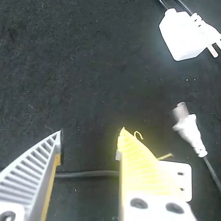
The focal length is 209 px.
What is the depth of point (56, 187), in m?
0.169
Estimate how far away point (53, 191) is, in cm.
16.8
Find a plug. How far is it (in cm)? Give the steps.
Position in the image: (189, 128)
Edges: (173, 109), (205, 147)
Size in the image = √((205 − 173)² + (147 − 109)²) = 50 px
Actual size ≈ 4.6 cm
Depth = focal length × actual size ÷ size in the image = 209 × 4.6 ÷ 50 = 19.2 cm
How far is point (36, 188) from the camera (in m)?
0.084
